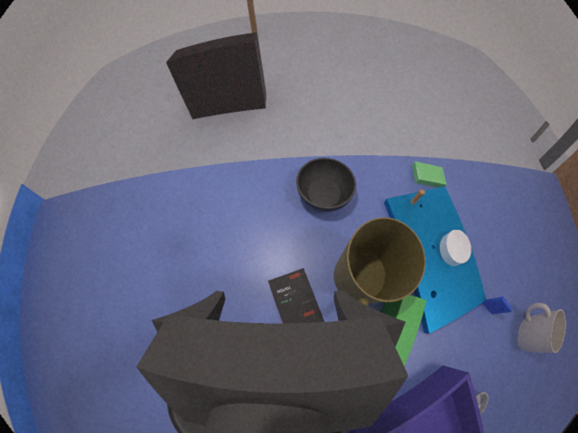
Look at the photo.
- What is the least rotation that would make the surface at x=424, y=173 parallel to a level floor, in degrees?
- ~0°.
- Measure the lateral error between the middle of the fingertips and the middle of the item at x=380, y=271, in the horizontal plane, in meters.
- ~0.104 m.
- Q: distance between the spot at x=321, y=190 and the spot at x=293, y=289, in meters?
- ~0.154 m.
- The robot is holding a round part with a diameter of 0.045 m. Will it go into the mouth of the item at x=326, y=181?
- Yes.
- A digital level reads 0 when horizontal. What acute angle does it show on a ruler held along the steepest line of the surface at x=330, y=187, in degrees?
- ~0°.
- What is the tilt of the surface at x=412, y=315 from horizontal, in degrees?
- ~0°.
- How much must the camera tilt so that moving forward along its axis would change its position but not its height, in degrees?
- ~66°.
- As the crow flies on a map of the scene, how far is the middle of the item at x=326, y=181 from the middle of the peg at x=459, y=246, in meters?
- ~0.228 m.
